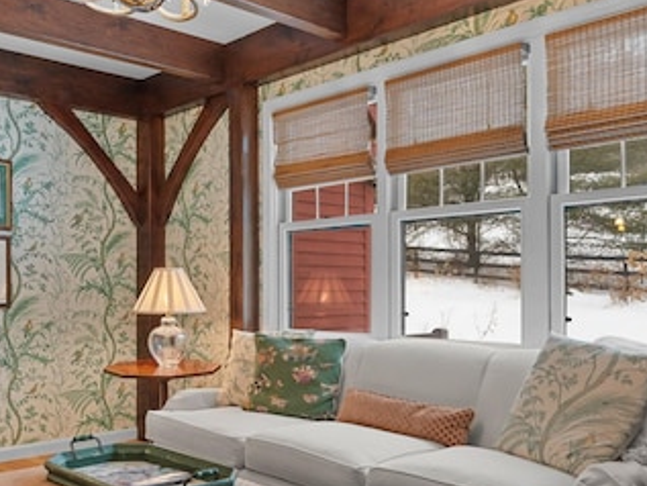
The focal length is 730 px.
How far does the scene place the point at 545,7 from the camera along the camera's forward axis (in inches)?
134

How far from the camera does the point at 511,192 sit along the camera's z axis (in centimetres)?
354

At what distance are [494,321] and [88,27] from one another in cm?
265

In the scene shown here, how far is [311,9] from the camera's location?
379cm

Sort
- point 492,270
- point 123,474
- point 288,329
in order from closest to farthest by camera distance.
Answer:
1. point 123,474
2. point 492,270
3. point 288,329

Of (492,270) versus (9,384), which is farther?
(9,384)

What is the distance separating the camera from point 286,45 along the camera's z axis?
14.1ft

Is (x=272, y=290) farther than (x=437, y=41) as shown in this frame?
Yes

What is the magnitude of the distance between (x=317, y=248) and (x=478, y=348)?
1483mm

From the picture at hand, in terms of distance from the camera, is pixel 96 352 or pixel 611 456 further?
pixel 96 352

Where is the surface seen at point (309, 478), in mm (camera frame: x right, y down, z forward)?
(-58, 915, 2804)

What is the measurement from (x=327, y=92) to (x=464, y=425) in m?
2.14

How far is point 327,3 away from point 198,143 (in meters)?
1.49

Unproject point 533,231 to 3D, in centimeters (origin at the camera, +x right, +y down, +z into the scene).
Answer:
(92, -4, 340)

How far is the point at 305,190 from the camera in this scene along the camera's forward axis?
179 inches

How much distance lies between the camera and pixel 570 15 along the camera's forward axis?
3.30 m

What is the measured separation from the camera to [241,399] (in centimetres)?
373

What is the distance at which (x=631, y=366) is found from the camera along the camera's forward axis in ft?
8.36

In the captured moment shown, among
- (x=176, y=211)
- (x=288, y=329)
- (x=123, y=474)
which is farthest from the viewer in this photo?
(x=176, y=211)

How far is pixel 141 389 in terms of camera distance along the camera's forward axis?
5.12m

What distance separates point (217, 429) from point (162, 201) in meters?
2.38

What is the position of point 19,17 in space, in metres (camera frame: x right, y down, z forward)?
(-1.58, -1.17, 3.67)

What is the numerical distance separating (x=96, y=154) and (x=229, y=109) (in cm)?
107
